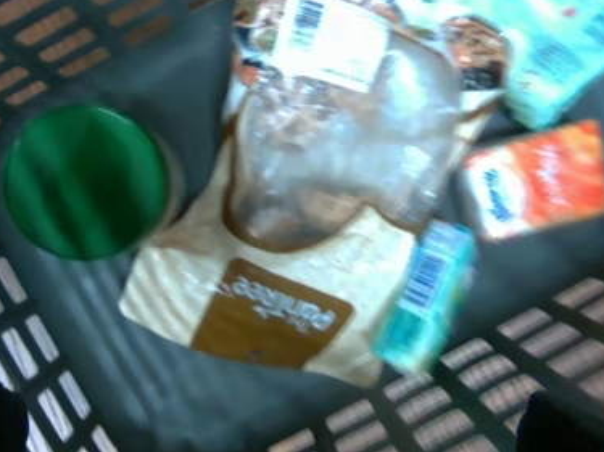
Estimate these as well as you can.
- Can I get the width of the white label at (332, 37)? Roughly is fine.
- 4 cm
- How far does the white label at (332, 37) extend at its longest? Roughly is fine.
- 5 cm
